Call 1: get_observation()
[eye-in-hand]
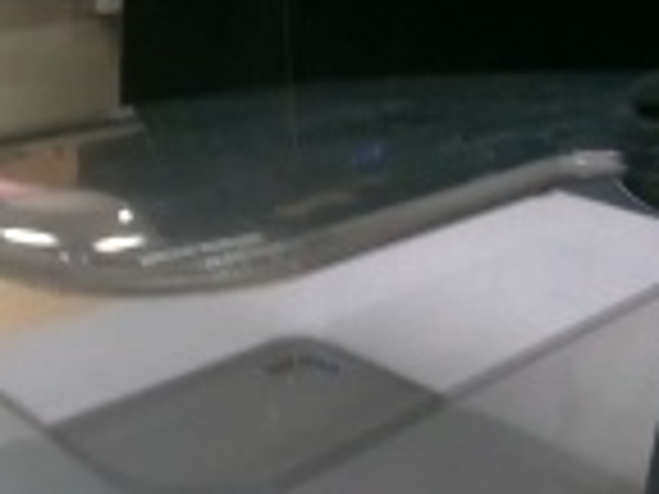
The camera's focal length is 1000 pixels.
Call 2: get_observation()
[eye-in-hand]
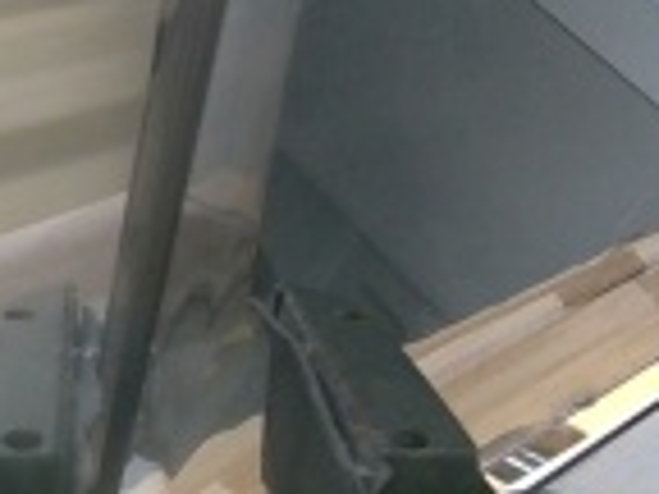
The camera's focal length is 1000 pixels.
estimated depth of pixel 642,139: 0.2 m
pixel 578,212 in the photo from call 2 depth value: 0.2 m
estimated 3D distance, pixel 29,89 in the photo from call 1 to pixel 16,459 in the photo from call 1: 1.6 m
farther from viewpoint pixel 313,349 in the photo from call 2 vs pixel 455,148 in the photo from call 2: pixel 455,148 in the photo from call 2
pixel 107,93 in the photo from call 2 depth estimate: 1.5 m
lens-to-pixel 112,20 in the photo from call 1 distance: 1.8 m
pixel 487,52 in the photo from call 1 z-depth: 1.5 m
